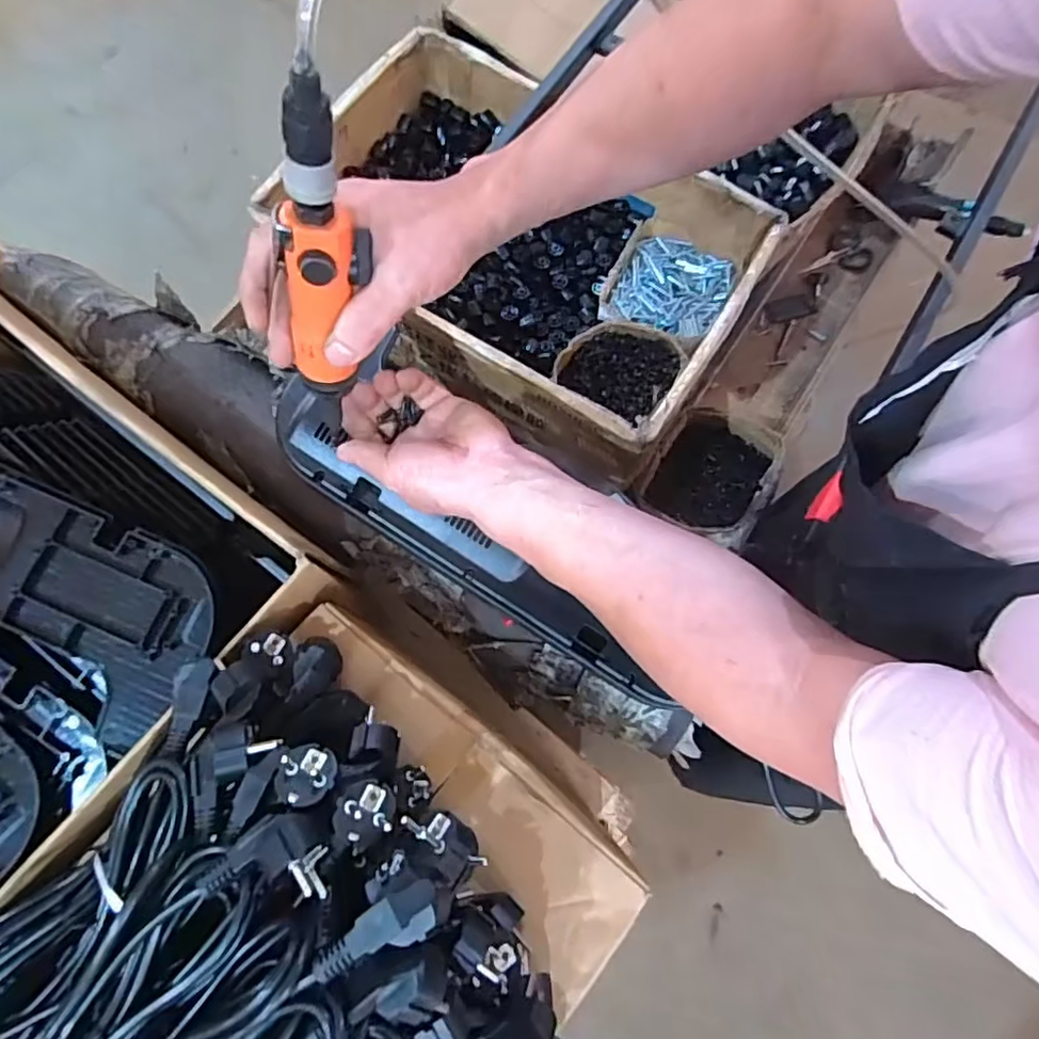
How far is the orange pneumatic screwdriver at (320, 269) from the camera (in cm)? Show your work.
Edge pixels: (316, 70), (325, 425)
True span parallel to the image plane ≈ 21.0 cm
Span in pixels = √((325 − 316)² + (425 − 70)²) = 355 px
Focal length ≈ 650 px
Distance from the camera = focal length × true span ÷ span in pixels = 650 × 21.0 ÷ 355 = 38.5 cm
